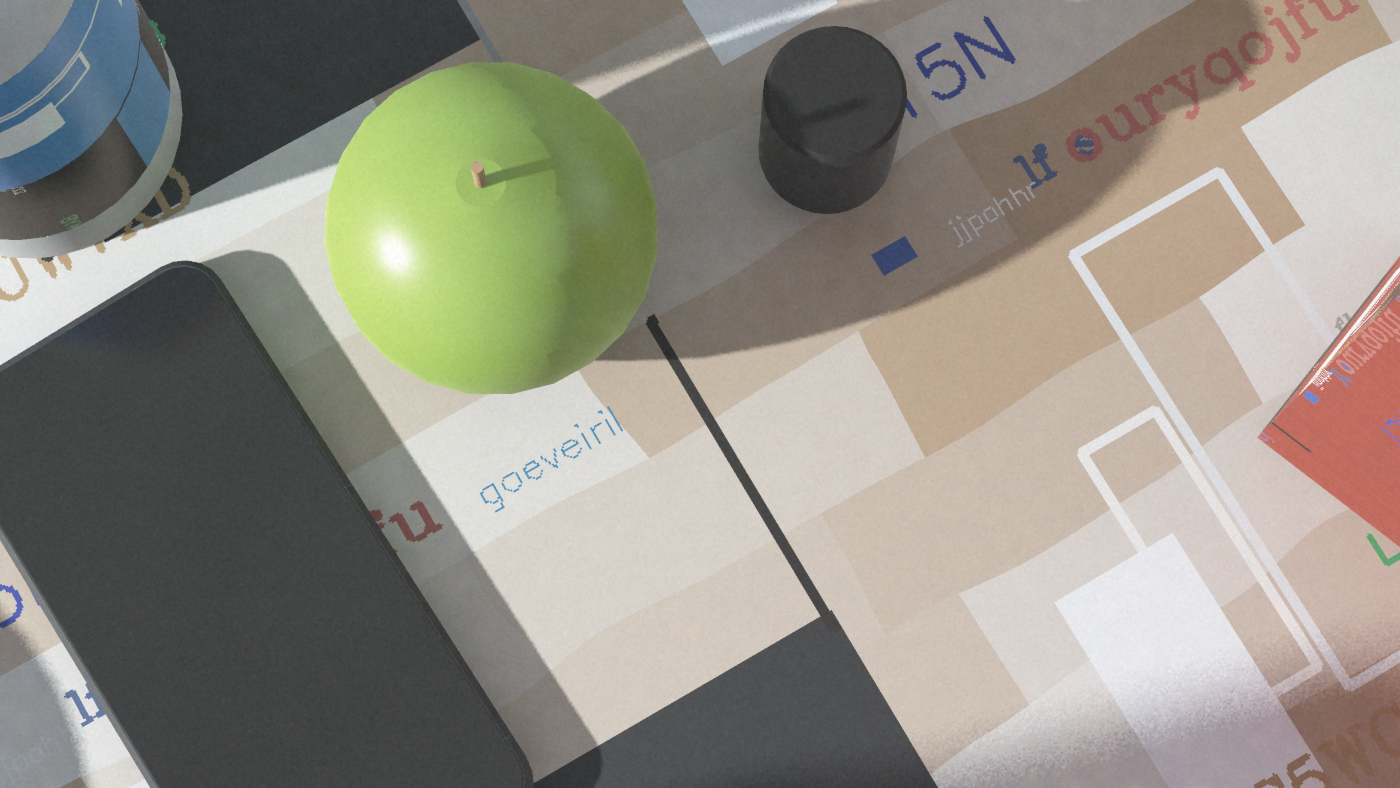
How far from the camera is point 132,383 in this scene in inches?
22.99

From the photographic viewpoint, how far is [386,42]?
0.611 m

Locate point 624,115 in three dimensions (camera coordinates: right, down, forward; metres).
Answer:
(-0.017, -0.064, 0.608)

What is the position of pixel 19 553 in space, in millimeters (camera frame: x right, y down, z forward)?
(-148, 35, 575)

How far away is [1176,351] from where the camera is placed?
59.5 centimetres

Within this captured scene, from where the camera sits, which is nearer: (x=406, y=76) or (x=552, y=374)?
(x=552, y=374)

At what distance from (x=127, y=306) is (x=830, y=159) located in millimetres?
160

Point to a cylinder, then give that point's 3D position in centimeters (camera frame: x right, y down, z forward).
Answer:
(830, 119), at (2.8, -5.9, 56.6)

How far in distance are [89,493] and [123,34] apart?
103 mm

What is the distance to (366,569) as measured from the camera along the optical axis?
57.5 centimetres

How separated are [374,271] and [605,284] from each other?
47mm

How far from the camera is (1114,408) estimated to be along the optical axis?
1.943 feet

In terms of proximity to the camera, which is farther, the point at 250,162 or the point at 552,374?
the point at 250,162

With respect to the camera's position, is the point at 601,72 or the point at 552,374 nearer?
the point at 552,374

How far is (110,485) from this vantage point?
57.9 cm

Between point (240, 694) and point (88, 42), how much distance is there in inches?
5.66

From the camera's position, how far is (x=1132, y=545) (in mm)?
585

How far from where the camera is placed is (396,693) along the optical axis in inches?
22.39
